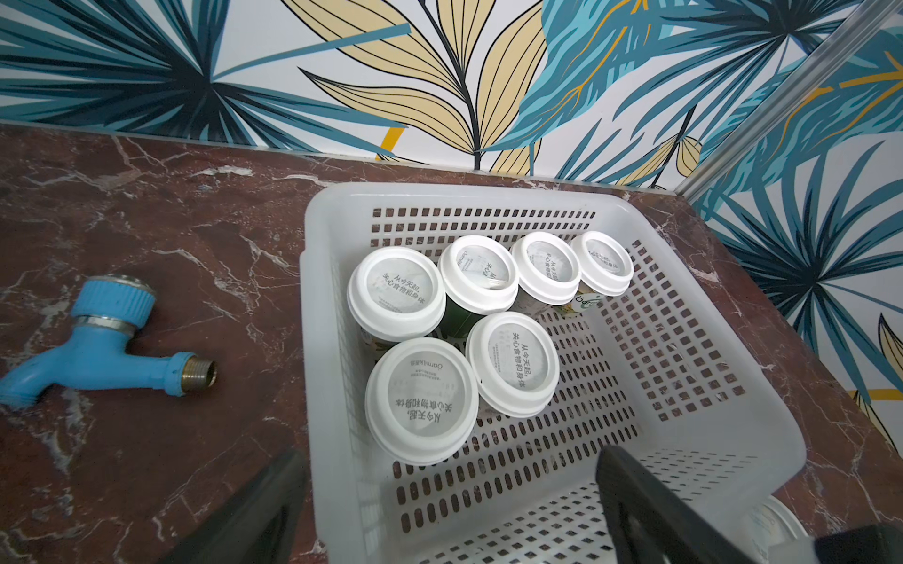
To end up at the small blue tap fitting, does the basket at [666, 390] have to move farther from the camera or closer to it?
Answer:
Closer
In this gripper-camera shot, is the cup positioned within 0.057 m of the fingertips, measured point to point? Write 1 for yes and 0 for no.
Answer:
0
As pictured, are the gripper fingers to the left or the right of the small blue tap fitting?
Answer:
Right
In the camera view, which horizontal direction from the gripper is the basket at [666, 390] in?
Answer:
Right
